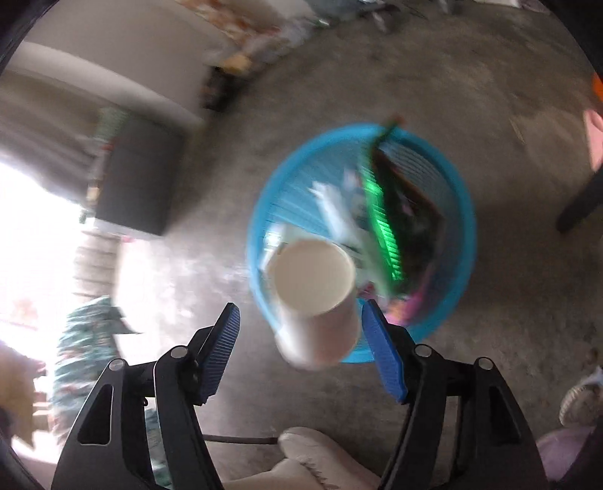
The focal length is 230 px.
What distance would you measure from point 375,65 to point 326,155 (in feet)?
1.69

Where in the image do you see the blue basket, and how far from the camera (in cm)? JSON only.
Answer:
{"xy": [458, 211], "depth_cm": 16.3}

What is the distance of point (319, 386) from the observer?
16.61 inches

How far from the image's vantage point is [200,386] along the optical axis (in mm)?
63

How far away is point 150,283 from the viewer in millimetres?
1051

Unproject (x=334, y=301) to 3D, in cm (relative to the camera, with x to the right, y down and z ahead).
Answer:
(1.4, 2.1, 9.1)

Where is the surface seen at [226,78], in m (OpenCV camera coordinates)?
(-0.342, -0.803, 0.839)

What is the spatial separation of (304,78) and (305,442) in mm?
1053

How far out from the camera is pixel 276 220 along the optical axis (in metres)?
0.30

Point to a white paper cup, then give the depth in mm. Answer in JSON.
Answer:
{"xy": [315, 294], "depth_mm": 94}

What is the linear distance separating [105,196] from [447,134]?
1.26 meters

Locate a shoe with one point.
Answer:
[320,460]

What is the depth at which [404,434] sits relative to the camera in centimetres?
4.3

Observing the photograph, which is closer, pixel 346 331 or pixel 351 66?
pixel 346 331

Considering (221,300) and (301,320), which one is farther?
(221,300)

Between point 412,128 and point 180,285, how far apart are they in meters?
0.92

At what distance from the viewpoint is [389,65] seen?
463mm

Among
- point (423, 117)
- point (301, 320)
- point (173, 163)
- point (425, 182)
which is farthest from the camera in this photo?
point (173, 163)

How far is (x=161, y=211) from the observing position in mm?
1028

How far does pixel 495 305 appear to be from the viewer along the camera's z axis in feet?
0.87
